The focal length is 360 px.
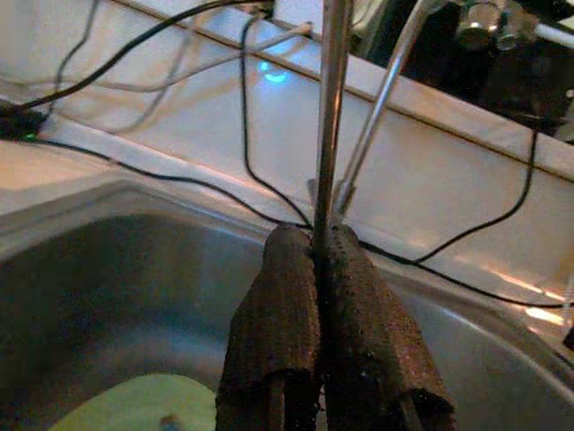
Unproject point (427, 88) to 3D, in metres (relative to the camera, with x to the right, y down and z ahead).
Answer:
(0.174, -0.154, 0.442)

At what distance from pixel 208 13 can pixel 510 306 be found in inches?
22.23

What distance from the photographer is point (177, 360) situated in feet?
1.339

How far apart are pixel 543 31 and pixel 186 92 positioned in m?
0.378

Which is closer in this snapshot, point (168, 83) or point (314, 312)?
point (314, 312)

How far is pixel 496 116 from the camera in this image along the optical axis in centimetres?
45.3

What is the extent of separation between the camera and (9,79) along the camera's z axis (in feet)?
1.508

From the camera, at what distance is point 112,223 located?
347 mm

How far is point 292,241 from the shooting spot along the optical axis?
83 mm

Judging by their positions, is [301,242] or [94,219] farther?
[94,219]

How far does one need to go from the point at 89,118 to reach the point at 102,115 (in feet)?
0.063

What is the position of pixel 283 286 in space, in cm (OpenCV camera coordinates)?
(-0.1, 1.4, 6.8)

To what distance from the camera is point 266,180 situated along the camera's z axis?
0.502 m

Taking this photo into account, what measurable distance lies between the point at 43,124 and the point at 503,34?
516 millimetres

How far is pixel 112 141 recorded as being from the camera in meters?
0.481

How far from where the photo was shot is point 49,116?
0.465 meters

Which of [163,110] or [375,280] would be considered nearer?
[375,280]
